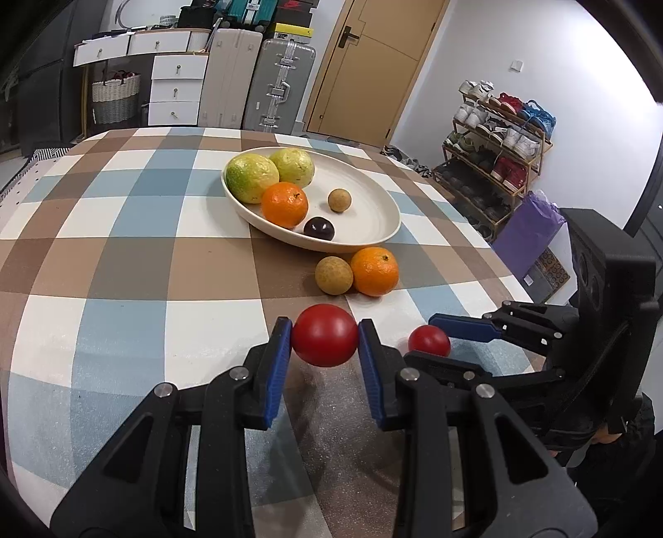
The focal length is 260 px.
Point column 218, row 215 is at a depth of 25 centimetres.
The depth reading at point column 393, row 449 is 14 centimetres.
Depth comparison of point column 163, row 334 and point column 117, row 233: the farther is point column 117, row 233.
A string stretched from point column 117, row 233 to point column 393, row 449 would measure 30 centimetres.
